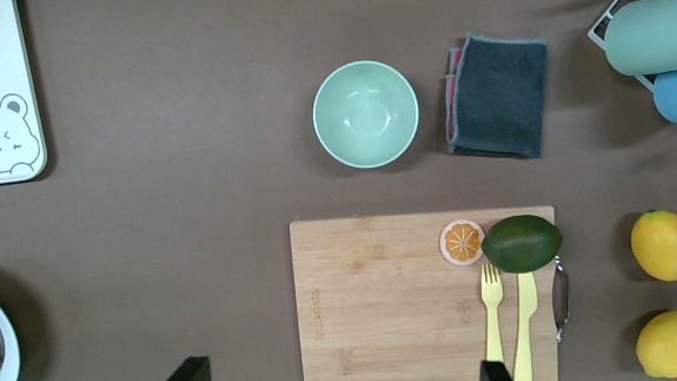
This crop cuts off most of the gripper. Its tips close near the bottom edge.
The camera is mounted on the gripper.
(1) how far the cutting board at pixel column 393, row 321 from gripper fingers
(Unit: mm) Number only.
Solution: 429
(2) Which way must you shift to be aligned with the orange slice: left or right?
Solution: right
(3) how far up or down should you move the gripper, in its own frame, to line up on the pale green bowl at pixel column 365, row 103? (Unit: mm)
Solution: 137 up
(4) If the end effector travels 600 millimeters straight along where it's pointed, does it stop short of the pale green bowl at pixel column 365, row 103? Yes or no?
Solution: No
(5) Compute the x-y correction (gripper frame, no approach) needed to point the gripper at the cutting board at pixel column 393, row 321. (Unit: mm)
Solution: 33 right / 136 down
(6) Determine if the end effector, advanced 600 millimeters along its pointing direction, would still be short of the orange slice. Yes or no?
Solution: No
